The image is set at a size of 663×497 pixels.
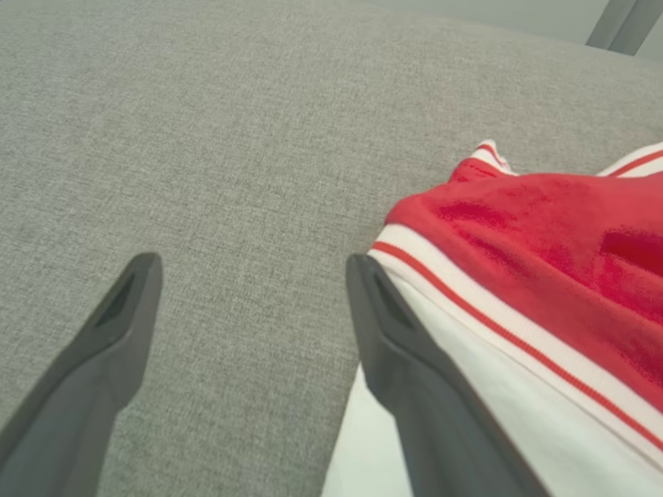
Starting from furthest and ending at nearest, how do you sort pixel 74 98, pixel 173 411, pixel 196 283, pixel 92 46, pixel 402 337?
pixel 92 46 → pixel 74 98 → pixel 196 283 → pixel 173 411 → pixel 402 337

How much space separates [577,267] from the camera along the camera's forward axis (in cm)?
17.4

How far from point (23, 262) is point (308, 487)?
0.404ft

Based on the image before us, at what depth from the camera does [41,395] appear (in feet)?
0.210

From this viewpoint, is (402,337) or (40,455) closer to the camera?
(40,455)

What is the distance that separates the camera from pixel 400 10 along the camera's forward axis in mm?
360

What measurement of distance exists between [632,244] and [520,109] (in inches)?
4.35

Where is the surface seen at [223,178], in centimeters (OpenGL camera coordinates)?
(-4.6, 3.0, -19.1)

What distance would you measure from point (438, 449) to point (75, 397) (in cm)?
5.5

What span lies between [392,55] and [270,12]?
3.83 inches

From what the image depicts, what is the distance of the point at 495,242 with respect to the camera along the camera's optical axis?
17.0cm

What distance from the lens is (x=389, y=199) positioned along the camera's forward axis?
20.0 cm

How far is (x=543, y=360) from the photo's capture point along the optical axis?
14.9 centimetres

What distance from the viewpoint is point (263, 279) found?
6.43 inches

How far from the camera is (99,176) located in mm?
181

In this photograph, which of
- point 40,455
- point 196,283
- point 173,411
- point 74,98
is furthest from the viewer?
point 74,98

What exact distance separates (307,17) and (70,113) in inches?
7.27

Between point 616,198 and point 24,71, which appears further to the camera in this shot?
point 24,71

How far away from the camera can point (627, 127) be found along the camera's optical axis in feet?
0.887

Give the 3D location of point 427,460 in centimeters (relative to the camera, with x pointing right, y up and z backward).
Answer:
(1.4, -3.1, -7.0)

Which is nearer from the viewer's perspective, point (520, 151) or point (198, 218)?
point (198, 218)

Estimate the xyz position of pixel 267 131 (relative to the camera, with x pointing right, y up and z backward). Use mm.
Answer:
(-30, 56, -218)

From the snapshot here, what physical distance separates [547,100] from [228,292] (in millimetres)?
219
